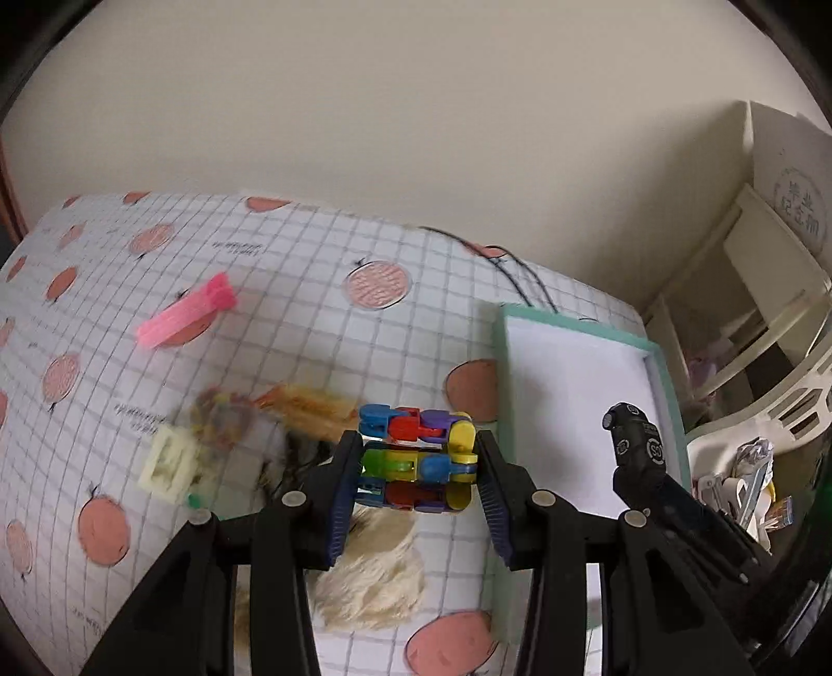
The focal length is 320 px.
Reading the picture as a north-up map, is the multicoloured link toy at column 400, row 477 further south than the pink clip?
yes

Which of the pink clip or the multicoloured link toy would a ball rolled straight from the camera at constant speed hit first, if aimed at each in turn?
the multicoloured link toy

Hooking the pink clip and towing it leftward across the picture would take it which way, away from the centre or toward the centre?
away from the centre

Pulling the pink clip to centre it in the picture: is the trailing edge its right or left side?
left

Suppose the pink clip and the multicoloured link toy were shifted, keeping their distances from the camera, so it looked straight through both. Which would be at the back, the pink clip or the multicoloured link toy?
the pink clip

